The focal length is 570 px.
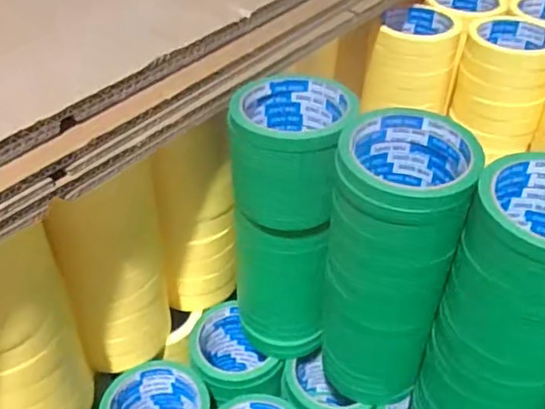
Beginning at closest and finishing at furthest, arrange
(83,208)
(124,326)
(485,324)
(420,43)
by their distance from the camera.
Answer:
(485,324)
(83,208)
(124,326)
(420,43)

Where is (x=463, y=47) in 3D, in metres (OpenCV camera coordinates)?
(0.206, -0.169, 0.610)

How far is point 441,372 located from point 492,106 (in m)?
0.329

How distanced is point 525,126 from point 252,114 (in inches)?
13.24

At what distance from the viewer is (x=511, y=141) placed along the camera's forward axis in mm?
634

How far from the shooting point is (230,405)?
1.641 feet

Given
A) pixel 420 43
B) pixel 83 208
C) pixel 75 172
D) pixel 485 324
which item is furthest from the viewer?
pixel 420 43

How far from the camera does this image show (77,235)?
1.366ft

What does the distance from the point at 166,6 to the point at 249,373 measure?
1.095 ft

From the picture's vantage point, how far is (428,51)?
597 mm

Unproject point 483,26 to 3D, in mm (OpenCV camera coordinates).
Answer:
(231, -196, 621)

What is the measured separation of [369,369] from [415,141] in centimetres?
21.0

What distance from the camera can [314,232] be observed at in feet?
1.459

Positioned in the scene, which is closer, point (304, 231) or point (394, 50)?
point (304, 231)

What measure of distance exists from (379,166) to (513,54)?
0.263 metres

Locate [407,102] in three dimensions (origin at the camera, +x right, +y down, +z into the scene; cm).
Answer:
(14.8, -11.2, 62.1)

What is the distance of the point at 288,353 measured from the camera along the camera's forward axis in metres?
0.534

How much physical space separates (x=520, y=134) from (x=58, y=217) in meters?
0.486

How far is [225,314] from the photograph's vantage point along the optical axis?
58.6 cm

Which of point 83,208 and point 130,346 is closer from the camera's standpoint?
point 83,208

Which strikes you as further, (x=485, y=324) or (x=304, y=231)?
(x=304, y=231)

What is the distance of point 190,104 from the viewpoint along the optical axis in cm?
39.9

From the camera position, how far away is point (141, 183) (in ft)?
1.461
